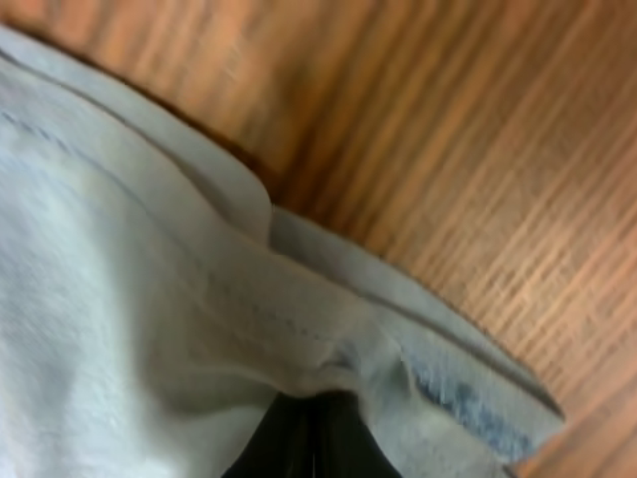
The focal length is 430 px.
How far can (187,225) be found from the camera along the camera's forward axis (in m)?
0.085

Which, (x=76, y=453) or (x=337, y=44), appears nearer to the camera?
(x=337, y=44)

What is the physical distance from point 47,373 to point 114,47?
0.240 feet

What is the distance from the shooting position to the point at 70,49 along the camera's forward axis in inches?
3.04

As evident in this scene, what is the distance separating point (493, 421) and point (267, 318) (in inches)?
2.30

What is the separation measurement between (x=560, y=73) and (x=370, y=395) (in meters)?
0.074

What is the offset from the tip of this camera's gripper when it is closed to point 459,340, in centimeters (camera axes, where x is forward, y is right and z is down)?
(0.0, 3.3, -1.2)

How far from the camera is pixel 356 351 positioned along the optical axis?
0.302ft

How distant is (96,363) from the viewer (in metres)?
0.095

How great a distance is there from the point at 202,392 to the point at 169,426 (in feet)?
0.041

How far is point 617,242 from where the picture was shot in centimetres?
8.7

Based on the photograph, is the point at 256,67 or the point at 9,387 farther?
the point at 9,387

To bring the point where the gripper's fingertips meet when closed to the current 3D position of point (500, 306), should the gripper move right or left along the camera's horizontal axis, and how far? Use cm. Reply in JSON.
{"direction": "right", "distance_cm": 4.1}

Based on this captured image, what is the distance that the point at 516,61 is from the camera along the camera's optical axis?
77 mm

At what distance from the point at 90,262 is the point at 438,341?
0.075 m

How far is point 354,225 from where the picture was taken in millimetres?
87

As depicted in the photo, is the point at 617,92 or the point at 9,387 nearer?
the point at 617,92

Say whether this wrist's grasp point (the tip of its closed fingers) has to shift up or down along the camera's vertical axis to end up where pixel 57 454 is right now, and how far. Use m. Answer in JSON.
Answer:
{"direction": "down", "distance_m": 0.018}

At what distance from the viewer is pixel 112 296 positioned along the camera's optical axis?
0.290ft

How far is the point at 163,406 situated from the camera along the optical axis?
9.7 centimetres

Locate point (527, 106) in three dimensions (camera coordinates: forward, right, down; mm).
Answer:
(79, 38, -24)

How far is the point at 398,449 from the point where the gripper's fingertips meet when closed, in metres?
0.025

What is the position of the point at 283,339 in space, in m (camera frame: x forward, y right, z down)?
(0.091, -0.007, 0.021)

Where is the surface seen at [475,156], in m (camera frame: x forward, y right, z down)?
(0.082, 0.030, -0.016)
